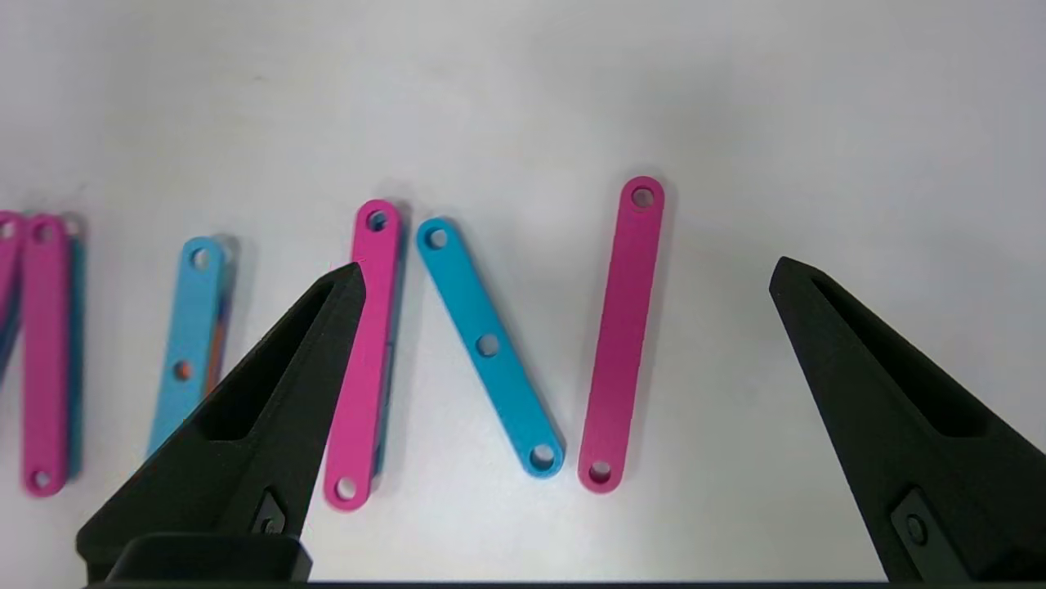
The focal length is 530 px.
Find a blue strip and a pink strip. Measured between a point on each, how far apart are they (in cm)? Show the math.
Blue strip: pixel (474, 316), depth: about 22.1 cm
Pink strip: pixel (641, 207), depth: about 21.6 cm
Offset in the image plane: about 8.1 cm
Depth offset = 22.1 - 21.6 = 0.5 cm
Straight-line distance = sqrt(offset in the image plane^2 + depth offset^2) = sqrt(8.1^2 + 0.5^2) = 8.1 cm
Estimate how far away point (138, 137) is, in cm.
25.5
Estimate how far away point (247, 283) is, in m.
0.24
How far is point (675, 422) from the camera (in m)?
0.21
